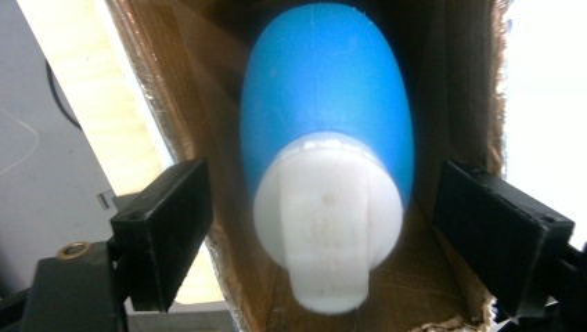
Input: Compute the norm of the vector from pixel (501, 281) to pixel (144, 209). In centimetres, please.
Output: roughly 8.3 cm
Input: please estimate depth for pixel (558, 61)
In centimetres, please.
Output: 21.7 cm or so.
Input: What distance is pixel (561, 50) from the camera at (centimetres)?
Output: Estimated at 21.4 cm.
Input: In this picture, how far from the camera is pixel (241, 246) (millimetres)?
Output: 130 mm.
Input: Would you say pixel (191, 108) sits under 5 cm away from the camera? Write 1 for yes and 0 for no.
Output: 0
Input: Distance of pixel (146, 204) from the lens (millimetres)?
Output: 68 mm.
